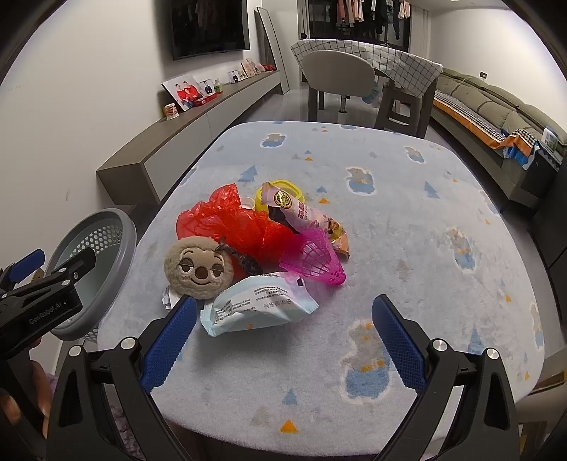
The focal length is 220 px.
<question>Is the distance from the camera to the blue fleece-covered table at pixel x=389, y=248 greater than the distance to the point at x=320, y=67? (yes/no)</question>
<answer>No.</answer>
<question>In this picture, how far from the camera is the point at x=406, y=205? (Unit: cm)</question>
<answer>32.0 centimetres.</answer>
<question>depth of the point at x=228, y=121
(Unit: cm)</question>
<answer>122.4 centimetres.</answer>
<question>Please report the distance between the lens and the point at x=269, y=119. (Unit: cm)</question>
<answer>183.0 centimetres.</answer>
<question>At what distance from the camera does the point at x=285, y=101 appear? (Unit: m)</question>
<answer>2.323 metres.</answer>
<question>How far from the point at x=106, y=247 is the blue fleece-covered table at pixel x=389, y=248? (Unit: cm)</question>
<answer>55.2 centimetres.</answer>
